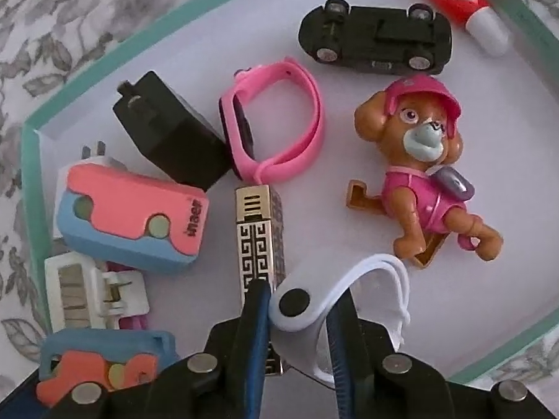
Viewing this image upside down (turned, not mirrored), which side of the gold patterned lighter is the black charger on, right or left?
right
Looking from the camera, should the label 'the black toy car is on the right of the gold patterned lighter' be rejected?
no
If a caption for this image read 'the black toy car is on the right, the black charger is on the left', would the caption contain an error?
no
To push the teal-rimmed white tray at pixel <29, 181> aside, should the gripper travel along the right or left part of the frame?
left
